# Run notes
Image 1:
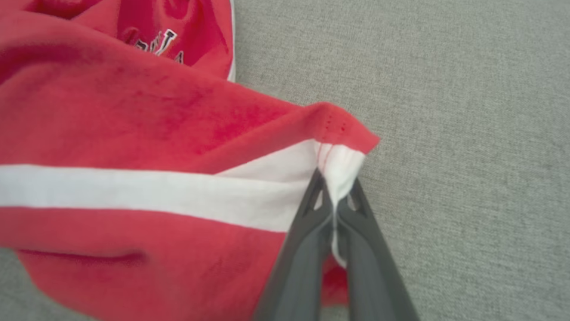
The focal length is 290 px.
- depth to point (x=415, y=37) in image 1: 19 cm.
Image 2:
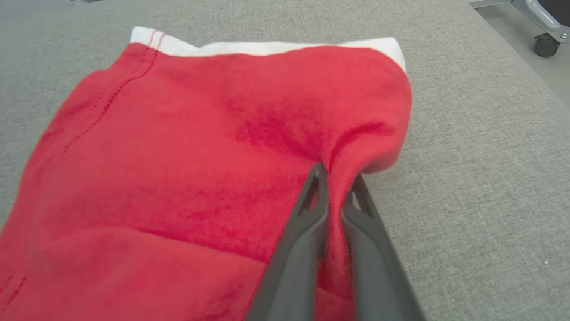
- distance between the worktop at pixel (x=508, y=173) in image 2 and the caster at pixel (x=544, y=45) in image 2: 77 cm.
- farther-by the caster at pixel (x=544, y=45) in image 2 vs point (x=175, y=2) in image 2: 37 cm.
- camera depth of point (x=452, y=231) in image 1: 12 cm.
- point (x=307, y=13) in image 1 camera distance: 21 cm.
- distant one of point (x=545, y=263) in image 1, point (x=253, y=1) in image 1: Point (x=253, y=1) in image 1.
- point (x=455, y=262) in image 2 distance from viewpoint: 14 cm.
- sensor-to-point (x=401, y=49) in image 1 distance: 18 cm.
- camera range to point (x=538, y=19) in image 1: 20 cm.
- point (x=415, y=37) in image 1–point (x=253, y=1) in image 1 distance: 12 cm.
